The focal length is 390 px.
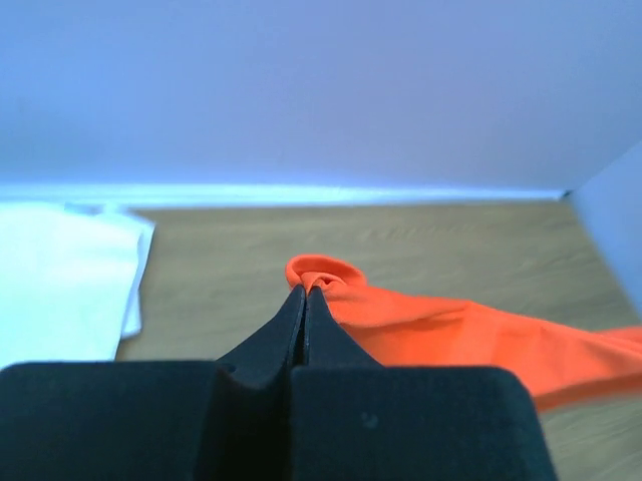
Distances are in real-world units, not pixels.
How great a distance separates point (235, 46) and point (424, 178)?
403 mm

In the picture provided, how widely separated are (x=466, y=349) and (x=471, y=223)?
48.7 cm

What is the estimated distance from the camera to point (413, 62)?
47.7cm

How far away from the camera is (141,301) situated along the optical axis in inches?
18.64

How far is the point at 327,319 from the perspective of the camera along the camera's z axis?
0.108 m

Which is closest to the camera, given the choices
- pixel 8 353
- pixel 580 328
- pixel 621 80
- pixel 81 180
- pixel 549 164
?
pixel 8 353

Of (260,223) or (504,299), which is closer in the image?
(260,223)

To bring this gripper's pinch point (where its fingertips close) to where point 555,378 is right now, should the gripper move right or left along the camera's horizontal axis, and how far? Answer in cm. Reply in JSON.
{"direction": "right", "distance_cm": 18.0}

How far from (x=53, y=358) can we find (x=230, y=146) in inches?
12.53

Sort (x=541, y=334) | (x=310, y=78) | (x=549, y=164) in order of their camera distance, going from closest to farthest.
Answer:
(x=541, y=334), (x=310, y=78), (x=549, y=164)

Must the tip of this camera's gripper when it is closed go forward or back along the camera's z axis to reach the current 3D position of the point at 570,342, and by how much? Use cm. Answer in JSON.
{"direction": "forward", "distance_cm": 14.6}

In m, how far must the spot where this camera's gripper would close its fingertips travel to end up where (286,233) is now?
0.439

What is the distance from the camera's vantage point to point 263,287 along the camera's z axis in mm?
529

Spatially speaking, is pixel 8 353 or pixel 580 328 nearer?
pixel 8 353

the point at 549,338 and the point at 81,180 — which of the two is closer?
the point at 549,338

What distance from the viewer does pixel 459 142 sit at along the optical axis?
0.629m

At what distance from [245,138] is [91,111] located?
0.179m

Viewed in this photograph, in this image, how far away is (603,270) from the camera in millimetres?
746

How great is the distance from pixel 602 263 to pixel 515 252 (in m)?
0.206

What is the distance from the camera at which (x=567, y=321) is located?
2.140ft

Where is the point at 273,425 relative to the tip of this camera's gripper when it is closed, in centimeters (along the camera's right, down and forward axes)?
(0.0, 0.5, -9.8)

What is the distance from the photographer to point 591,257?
0.755 meters

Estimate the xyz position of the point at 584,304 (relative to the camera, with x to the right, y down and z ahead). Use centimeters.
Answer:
(45.9, 10.4, 68.5)

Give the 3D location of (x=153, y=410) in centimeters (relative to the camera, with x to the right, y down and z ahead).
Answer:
(-1.3, 1.3, 3.1)

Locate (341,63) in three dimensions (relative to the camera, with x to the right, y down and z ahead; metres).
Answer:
(0.021, -0.212, 0.457)

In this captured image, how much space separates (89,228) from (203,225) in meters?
0.149

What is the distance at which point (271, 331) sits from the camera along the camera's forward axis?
99mm
